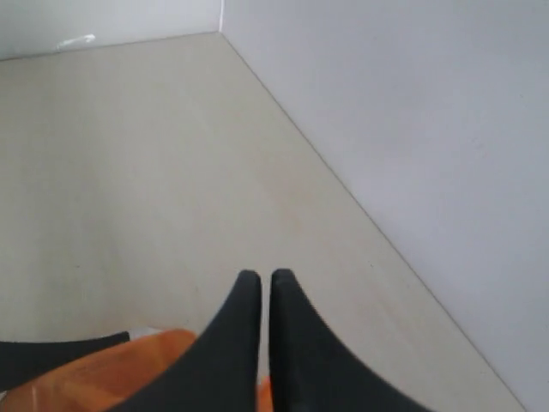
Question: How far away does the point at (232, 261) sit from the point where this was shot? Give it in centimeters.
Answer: 44.9

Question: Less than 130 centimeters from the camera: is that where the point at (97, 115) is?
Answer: yes

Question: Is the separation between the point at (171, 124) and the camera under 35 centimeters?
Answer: no

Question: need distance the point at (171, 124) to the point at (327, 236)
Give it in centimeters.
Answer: 25.8

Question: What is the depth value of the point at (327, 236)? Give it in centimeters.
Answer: 49.1

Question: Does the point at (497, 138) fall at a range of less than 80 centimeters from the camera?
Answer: yes

